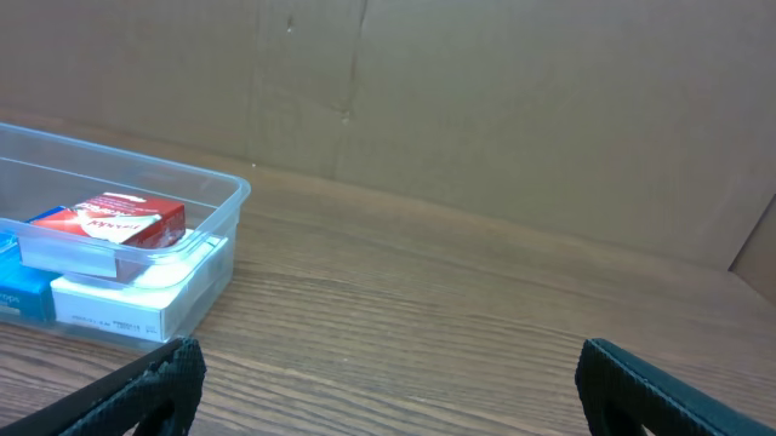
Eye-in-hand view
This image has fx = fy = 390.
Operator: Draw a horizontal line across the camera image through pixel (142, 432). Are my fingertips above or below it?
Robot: Above
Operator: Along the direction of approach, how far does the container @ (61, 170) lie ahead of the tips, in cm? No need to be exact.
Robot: ~28 centimeters
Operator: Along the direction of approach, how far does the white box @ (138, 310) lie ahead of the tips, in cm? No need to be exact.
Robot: ~15 centimeters
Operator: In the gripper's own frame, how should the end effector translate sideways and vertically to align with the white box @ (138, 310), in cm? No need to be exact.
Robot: Left 17 centimeters; down 10 centimeters
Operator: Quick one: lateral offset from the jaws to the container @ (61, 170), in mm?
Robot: Left 308 millimeters
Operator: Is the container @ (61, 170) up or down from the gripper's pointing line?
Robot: Down
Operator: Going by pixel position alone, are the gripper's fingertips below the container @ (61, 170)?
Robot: Yes
